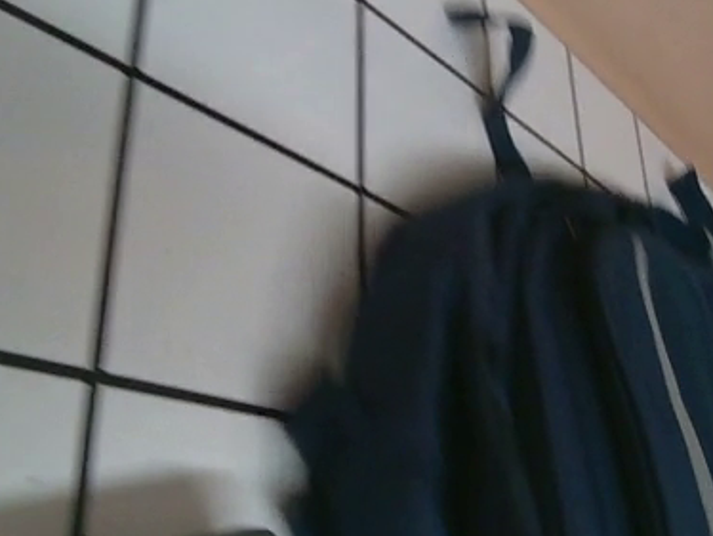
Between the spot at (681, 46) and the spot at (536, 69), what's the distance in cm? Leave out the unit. 15.7
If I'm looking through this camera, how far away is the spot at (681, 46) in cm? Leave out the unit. 55.3
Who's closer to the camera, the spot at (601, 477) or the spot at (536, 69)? spot at (601, 477)
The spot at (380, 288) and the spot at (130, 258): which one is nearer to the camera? spot at (130, 258)
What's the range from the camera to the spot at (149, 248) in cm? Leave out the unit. 23.1
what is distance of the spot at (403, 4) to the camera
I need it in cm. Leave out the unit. 37.9
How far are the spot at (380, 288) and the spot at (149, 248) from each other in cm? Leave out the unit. 8.1
